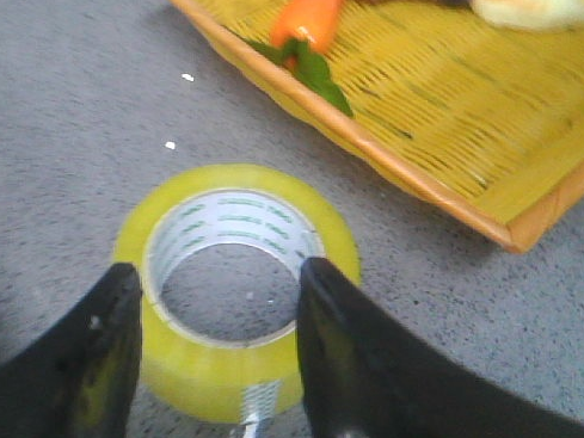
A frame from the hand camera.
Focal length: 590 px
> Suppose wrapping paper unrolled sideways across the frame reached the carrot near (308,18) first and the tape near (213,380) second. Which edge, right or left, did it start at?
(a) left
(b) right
b
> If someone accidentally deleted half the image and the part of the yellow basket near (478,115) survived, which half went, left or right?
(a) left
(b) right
a
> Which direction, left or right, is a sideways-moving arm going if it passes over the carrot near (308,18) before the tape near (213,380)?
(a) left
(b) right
a
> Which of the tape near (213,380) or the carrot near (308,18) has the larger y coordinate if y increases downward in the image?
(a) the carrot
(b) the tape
b
